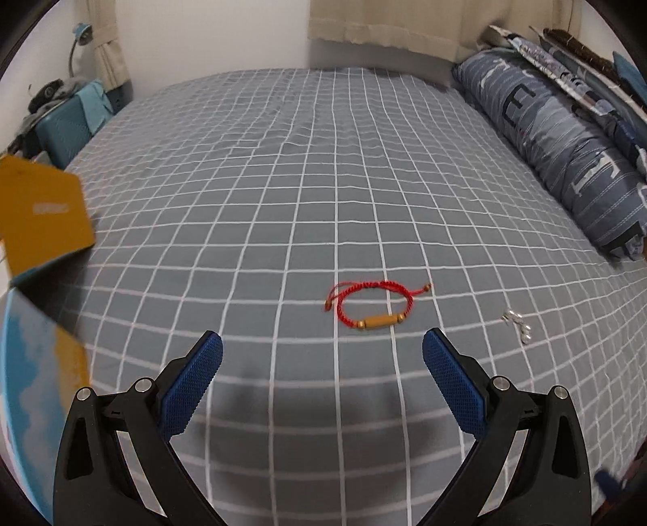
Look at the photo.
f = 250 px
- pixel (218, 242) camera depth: 10.5 inches
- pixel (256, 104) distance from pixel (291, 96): 4.3 inches
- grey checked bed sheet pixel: (283, 182)
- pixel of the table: table not visible
